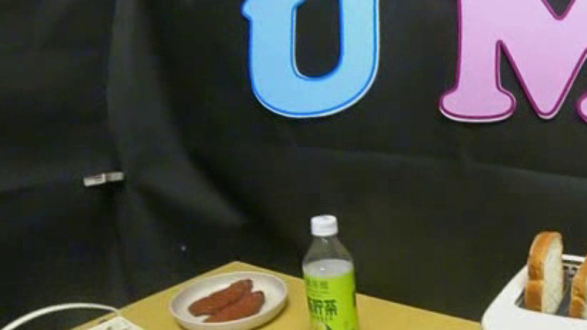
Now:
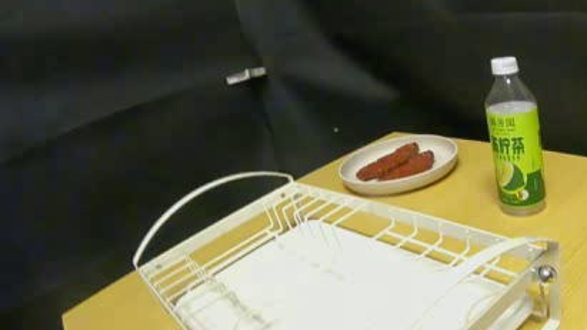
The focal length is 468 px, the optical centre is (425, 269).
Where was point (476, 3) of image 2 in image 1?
[323, 138]
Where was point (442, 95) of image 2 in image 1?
[284, 228]
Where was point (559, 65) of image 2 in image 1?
[395, 206]
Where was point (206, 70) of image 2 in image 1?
[67, 166]
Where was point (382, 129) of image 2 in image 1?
[224, 256]
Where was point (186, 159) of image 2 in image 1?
[38, 254]
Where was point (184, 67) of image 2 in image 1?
[50, 159]
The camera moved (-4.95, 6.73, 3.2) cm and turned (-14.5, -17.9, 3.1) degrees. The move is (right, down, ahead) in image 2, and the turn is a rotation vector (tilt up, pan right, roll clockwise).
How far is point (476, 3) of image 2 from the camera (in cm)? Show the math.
Match in image 1: (323, 138)
Lens distortion: too large to triangulate
Depth by eye ≈ 65.4 cm
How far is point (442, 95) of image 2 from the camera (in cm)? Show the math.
Match in image 1: (284, 228)
Lens distortion: too large to triangulate
Depth by eye ≈ 82.2 cm
